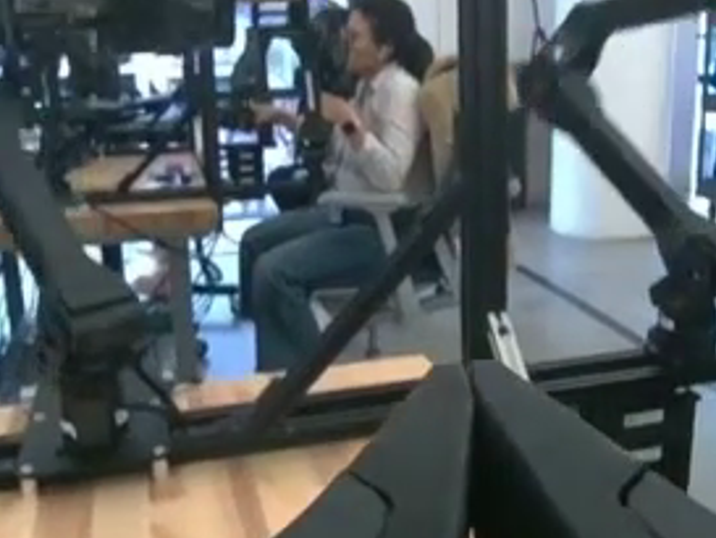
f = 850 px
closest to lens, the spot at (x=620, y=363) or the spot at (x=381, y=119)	the spot at (x=620, y=363)
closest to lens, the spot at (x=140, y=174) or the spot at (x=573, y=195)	the spot at (x=140, y=174)
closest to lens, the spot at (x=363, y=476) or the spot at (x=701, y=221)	the spot at (x=363, y=476)
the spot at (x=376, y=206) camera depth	2.30 meters
